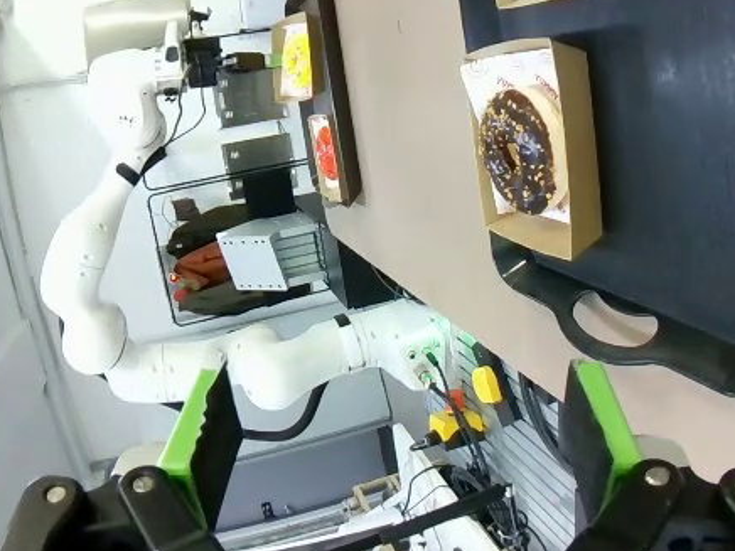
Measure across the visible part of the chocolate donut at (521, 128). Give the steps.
Actual size ≈ 9.0 cm
Edge pixels: (517, 90), (527, 213)
Size in pixels = sqrt((527 - 517)^2 + (213 - 90)^2) = 123 px
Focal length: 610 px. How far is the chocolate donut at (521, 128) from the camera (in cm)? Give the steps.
Distance from the camera = focal length * actual size / size in pixels = 610 * 9.0 / 123 = 44.6 cm
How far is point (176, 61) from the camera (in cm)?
95.4
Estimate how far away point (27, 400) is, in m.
3.263
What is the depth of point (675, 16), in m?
0.299
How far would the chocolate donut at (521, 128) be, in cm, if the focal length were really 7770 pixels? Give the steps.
Distance from the camera = focal length * actual size / size in pixels = 7770 * 9.0 / 123 = 568.5 cm
